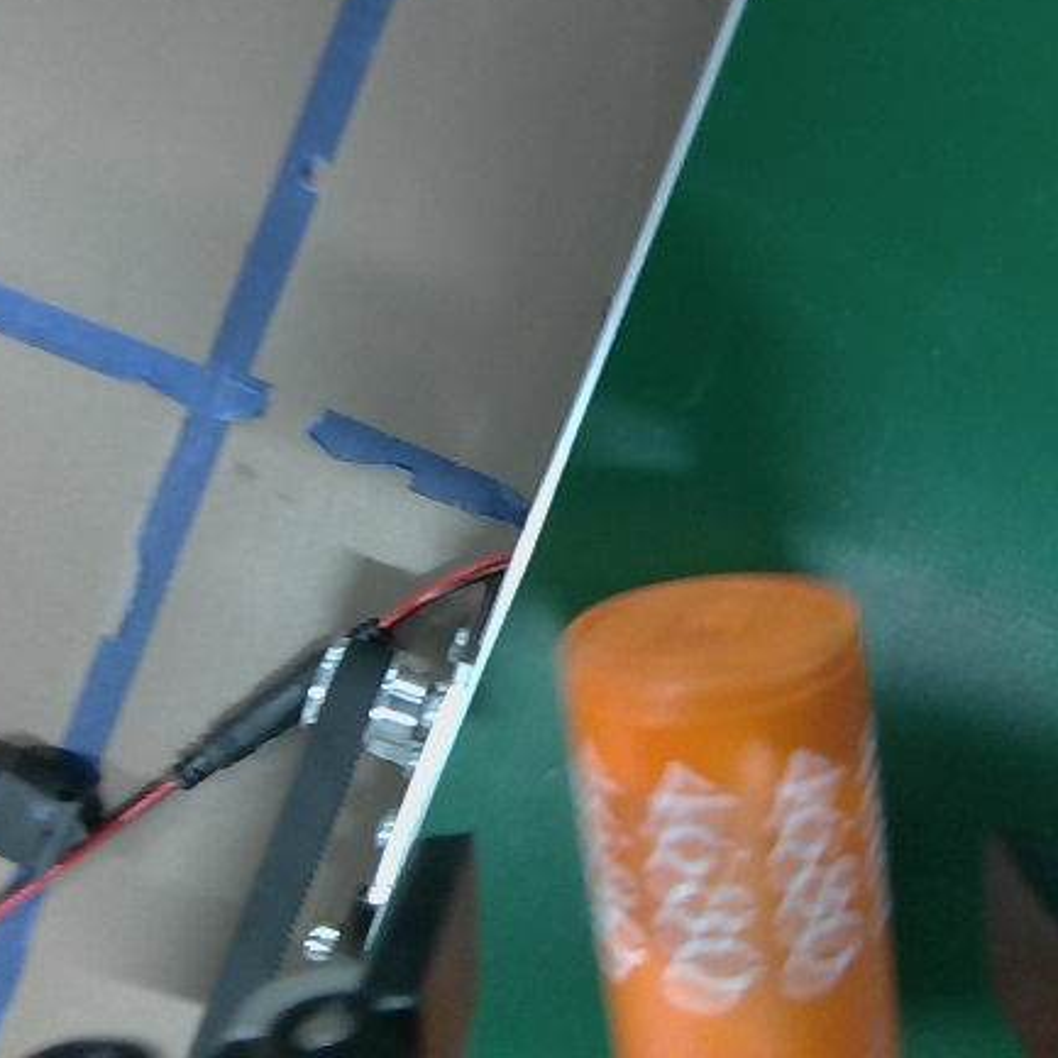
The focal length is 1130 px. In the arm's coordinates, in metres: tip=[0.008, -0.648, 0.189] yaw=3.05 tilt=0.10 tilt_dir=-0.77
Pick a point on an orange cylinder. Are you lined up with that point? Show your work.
Orange cylinder: pixel (731, 814)
Where the gripper would land: (725, 878)
Error right in the picture ≈ 0.001 m
Error up in the picture ≈ 0.010 m
Picture right, in the arm's axes = (cos(yaw), sin(yaw)) = (cos(3.05), sin(3.05)) = (-0.996, 0.091)
Picture up, in the arm's axes = (-sin(yaw), cos(yaw)) = (-0.091, -0.996)
Move = error right * picture right + error up * picture up = 0.001 * (-0.996, 0.091) + 0.010 * (-0.091, -0.996) = (-0.002, -0.010) m
New position = tip + move = (0.008, -0.648) + (-0.002, -0.010) = (0.006, -0.658) m
Distance to move = sqrt((-0.002)^2 + (-0.010)^2) = 0.010 m
Lined up (within 0.02 m)? 0.010 < 0.02, so yes
